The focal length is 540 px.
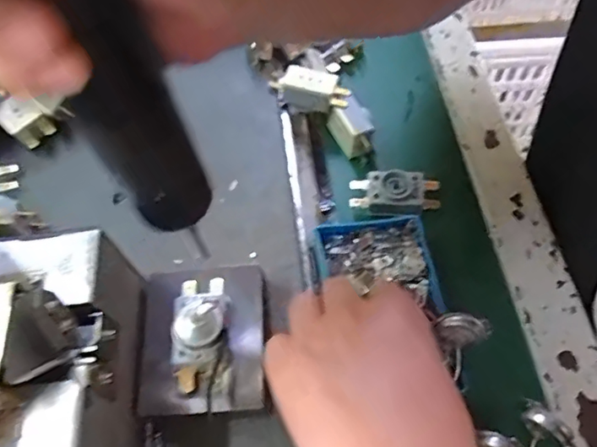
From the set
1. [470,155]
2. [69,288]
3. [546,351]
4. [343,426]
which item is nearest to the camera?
[343,426]

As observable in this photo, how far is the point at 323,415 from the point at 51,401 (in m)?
0.114

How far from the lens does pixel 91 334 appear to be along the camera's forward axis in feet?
0.812

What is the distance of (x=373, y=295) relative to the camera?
0.874 feet

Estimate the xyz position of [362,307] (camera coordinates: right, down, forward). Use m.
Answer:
(0.031, 0.040, 0.260)

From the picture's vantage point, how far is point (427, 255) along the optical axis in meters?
0.345

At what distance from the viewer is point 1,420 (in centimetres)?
22.0

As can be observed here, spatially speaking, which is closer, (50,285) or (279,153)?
(50,285)

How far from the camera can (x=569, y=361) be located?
32.3 centimetres

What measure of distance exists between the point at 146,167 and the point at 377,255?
0.596 ft

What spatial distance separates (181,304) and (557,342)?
0.225 metres

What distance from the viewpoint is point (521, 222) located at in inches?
14.50

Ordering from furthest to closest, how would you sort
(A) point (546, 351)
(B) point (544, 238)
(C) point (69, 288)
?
1. (B) point (544, 238)
2. (A) point (546, 351)
3. (C) point (69, 288)

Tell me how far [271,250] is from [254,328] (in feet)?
0.211

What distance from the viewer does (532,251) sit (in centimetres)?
35.8

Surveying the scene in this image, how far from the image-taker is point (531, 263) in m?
0.355

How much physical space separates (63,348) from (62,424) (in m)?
0.032

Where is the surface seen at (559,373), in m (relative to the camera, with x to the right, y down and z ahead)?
(0.153, 0.088, 0.321)

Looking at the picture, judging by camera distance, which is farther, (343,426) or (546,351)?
(546,351)

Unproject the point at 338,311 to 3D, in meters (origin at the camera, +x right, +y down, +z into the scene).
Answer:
(0.019, 0.043, 0.263)

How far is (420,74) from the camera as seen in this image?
17.65 inches

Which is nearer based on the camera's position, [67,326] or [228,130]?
[67,326]

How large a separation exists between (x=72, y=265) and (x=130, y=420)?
0.084 meters
